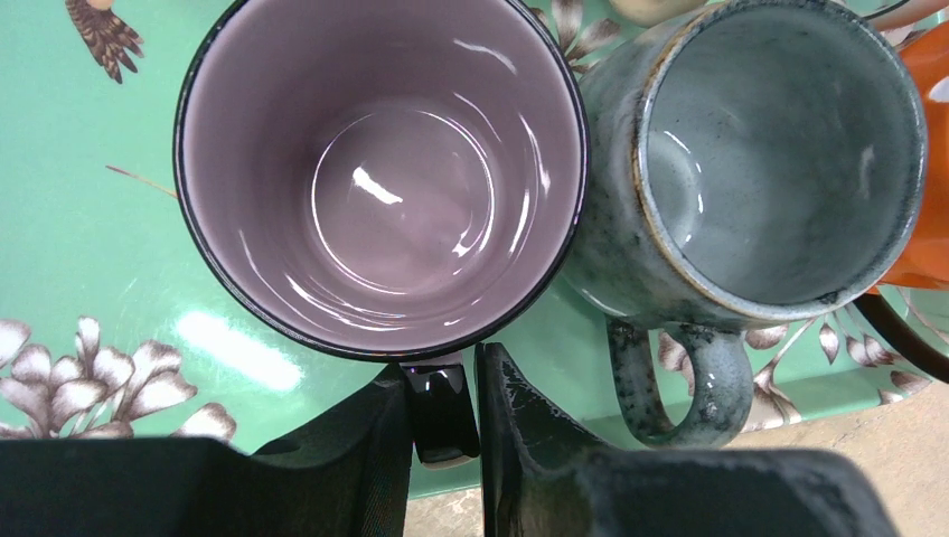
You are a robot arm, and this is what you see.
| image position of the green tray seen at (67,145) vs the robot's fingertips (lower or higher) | higher |
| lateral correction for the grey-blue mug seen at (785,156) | right |
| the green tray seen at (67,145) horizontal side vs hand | left |
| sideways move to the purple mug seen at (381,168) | left 0.9 inches |
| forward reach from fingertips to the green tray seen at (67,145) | 2.7 inches |
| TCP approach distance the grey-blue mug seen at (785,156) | 2.1 inches |
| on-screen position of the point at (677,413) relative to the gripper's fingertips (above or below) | below |
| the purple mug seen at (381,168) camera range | 5.5 inches |
